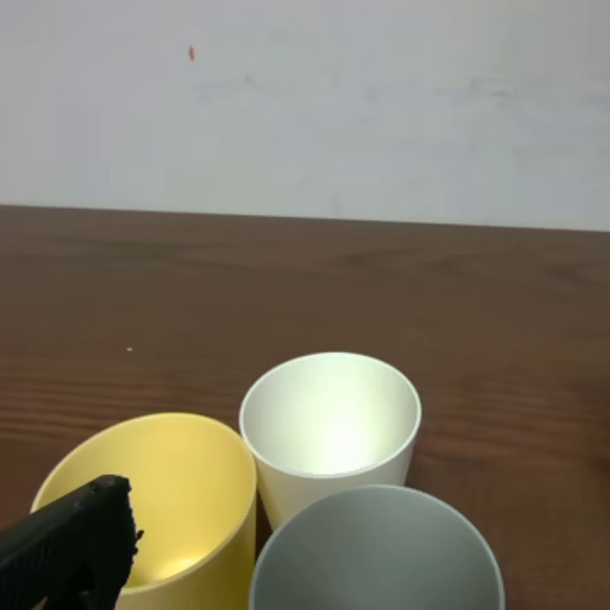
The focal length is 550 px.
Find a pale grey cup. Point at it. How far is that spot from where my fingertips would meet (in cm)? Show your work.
Where the fingertips would meet: at (379, 501), depth ≈ 9.5 cm
Pale grey cup: at (378, 549), depth ≈ 20.7 cm
Ahead = object depth - fingertip depth = 20.7 - 9.5 = 11.2 cm
Right of the fingertips ≈ -0.1 cm
Down from the fingertips ≈ 5.8 cm
Straight-line distance = √(ahead² + right² + down²) = √(11.2² + (-0.1)² + 5.8²) = 12.6 cm
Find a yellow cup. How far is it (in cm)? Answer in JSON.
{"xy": [183, 458], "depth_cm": 23.0}
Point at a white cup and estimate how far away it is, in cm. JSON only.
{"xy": [331, 415], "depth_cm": 27.4}
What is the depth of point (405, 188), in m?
0.58
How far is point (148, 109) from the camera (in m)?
0.54
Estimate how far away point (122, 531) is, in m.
0.09
